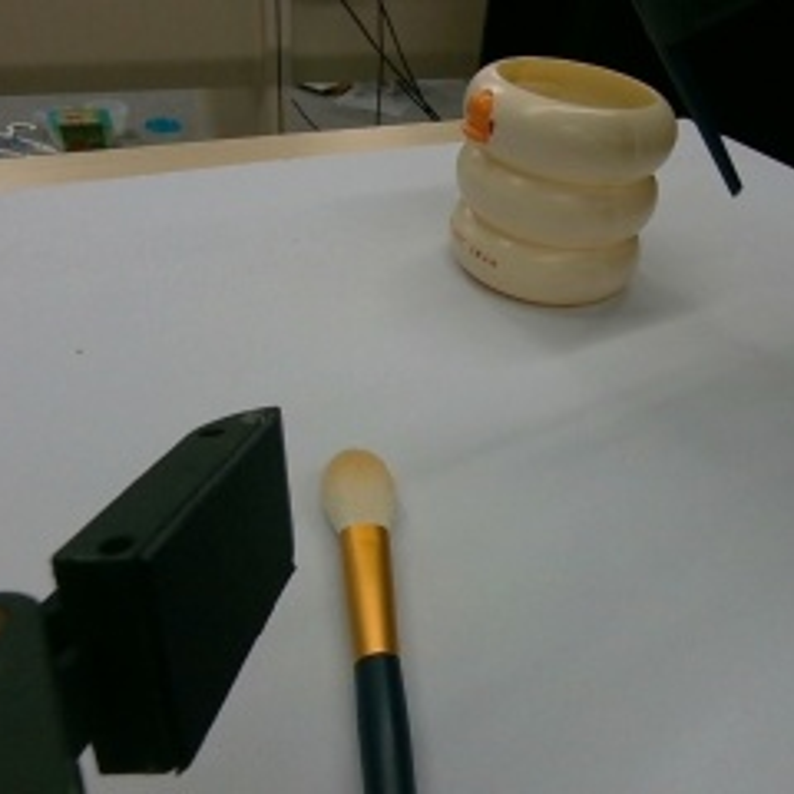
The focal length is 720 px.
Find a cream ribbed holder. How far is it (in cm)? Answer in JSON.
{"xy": [567, 124], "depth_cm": 30.8}
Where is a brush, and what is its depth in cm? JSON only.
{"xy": [358, 487], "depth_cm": 23.6}
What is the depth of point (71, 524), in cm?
22.3
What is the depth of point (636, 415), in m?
0.31
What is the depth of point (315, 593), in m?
0.22
